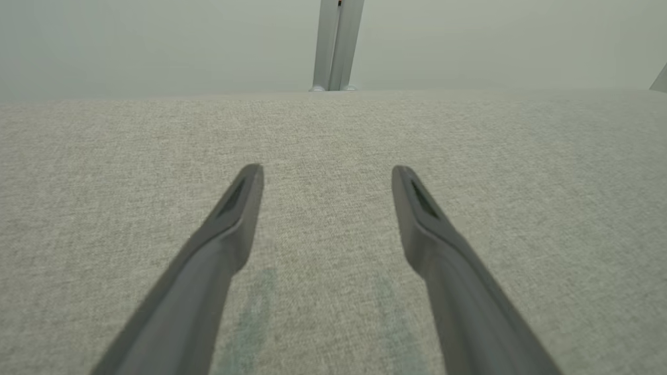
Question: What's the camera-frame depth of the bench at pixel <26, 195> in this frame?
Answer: 148 mm

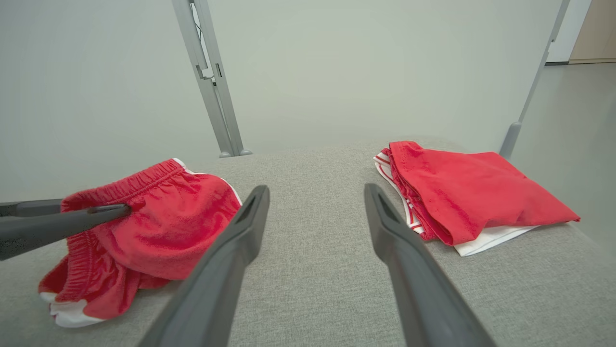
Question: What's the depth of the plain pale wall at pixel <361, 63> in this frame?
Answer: 667 mm

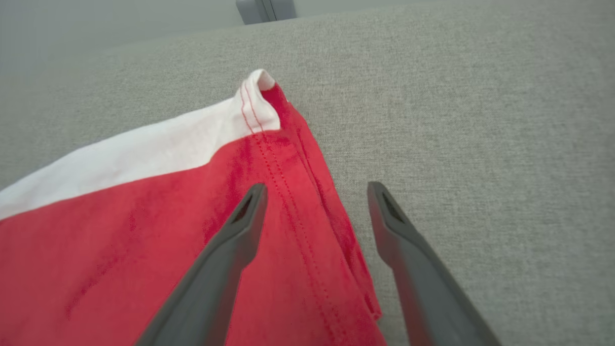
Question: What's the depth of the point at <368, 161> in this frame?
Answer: 140 mm

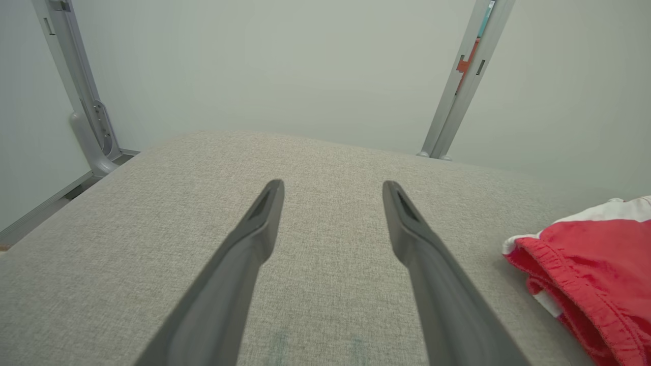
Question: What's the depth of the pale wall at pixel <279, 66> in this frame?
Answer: 636 mm

